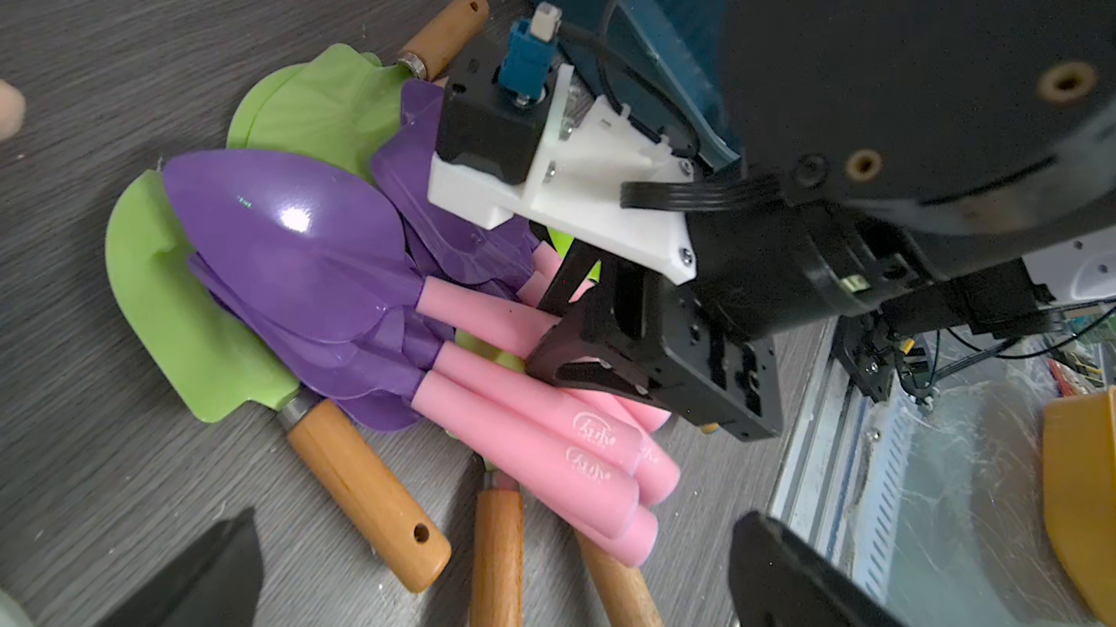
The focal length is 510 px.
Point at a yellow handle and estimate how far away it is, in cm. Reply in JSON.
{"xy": [327, 441], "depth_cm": 20.0}
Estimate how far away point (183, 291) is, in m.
0.198
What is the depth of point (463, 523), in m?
0.242
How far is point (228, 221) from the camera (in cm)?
20.3
